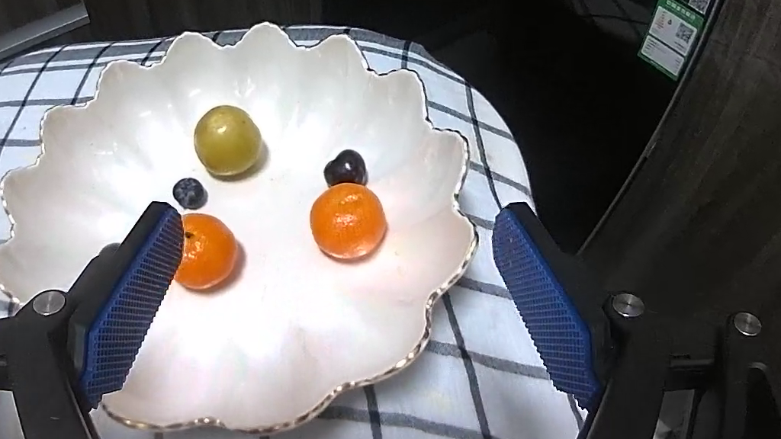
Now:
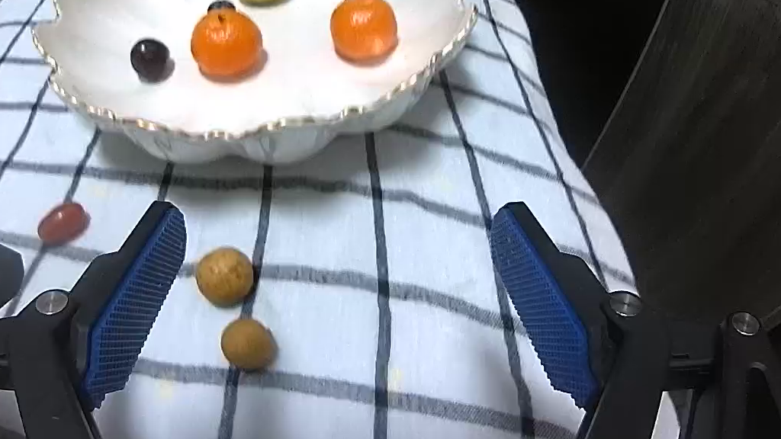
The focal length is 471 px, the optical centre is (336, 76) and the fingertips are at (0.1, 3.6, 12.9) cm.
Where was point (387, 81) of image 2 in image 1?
[376, 288]
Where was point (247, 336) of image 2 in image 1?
out of view
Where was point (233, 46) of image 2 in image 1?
[207, 259]
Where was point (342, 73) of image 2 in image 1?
[328, 275]
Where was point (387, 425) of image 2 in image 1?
out of view
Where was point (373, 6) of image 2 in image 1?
[358, 203]
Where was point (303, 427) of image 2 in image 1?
out of view
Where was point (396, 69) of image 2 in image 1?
[385, 268]
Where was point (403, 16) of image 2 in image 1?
[390, 198]
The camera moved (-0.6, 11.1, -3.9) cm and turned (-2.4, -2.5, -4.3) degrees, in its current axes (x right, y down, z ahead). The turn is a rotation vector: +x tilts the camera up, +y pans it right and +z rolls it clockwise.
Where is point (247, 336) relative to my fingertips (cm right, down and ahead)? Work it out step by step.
Match in image 1: out of view, so can't triangulate
Depth by eye ≈ 16.9 cm
Right of the camera ≈ -3.7 cm
Down from the camera ≈ 10.6 cm
From the fingertips = (right, down, depth) - fingertips = (-3.7, 10.6, 16.9) - (0.1, 3.6, 12.9) = (-3.8, 7.0, 4.0) cm
Between the fingers? no
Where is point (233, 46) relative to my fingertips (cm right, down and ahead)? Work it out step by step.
Match in image 1: (207, 259)
Lens distortion: too large to triangulate
Depth by eye ≈ 29.3 cm
Right of the camera = (x - centre x) × depth / focal length = (233 - 336) × 29.3 / 471 = -6.4 cm
Down from the camera = (y - centre y) × depth / focal length = (46 - 76) × 29.3 / 471 = -1.9 cm
From the fingertips = (right, down, depth) - fingertips = (-6.4, -1.9, 29.3) - (0.1, 3.6, 12.9) = (-6.5, -5.5, 16.4) cm
Between the fingers? no
